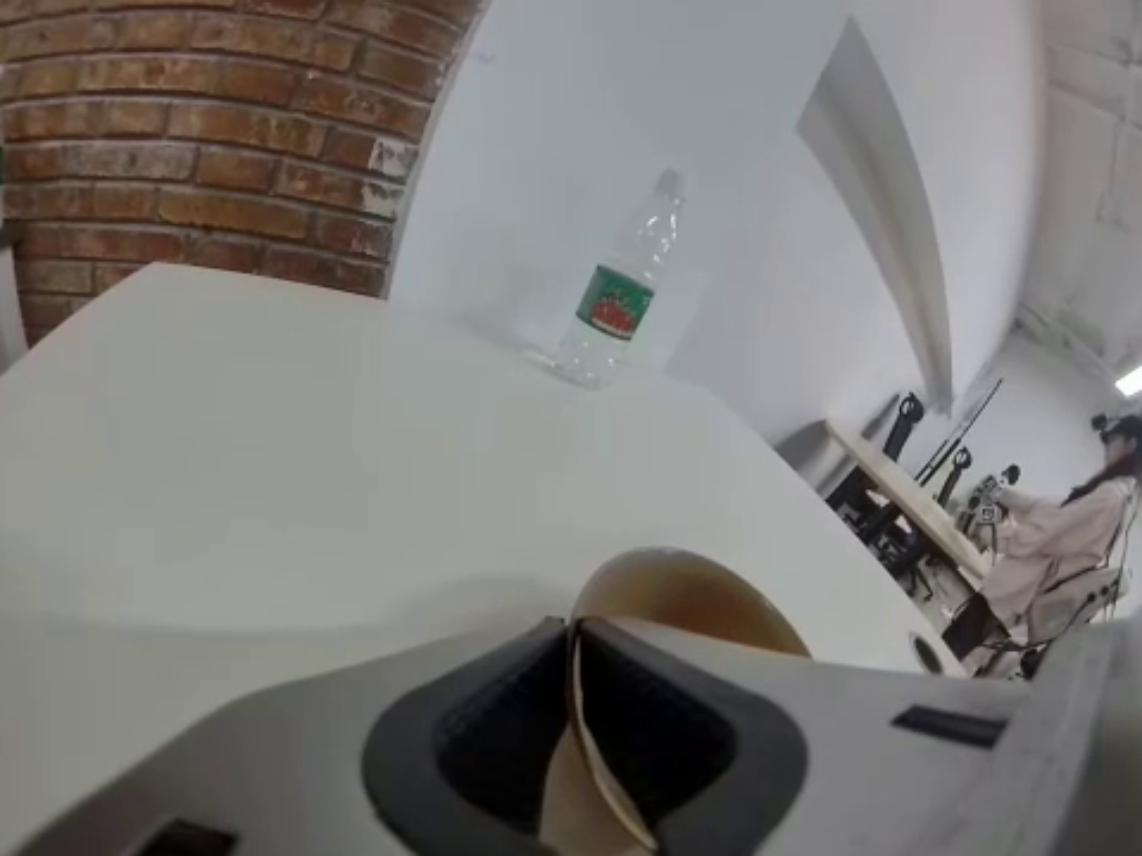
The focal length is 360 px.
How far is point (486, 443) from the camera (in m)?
0.24
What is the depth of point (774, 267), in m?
0.75
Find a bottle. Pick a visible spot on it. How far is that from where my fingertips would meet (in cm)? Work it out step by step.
Where the fingertips would meet: at (577, 608), depth ~ 11.0 cm
Bottle: at (622, 284), depth ~ 31.6 cm
Forward = object depth - fingertip depth = 31.6 - 11.0 = 20.6 cm
Right of the fingertips ~ 5.7 cm
Down from the fingertips ~ -20.3 cm
Total distance = sqrt(forward**2 + right**2 + down**2) = sqrt(20.6**2 + 5.7**2 + (-20.3)**2) = 29.5 cm
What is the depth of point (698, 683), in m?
0.07
